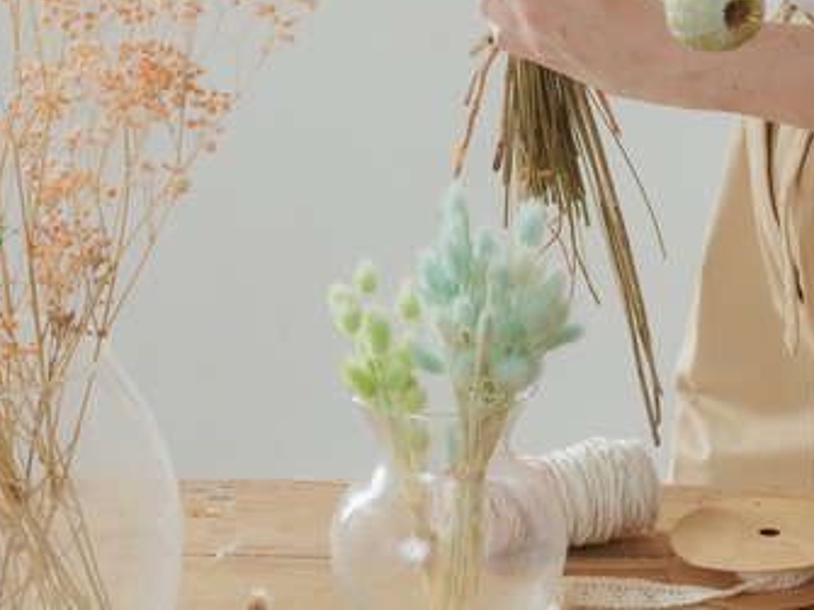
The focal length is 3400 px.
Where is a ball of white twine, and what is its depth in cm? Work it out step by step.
Position in the image: (601, 489)
Edges: (523, 460), (659, 509)
Size in the image = √((659 − 523)² + (509 − 460)²) = 145 px
Physical size ≈ 8.6 cm
Distance = focal length × physical size ÷ size in the image = 3400 × 8.6 ÷ 145 = 201.7 cm
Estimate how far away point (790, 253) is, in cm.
236.1
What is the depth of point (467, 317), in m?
1.829
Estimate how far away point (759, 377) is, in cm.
246.3
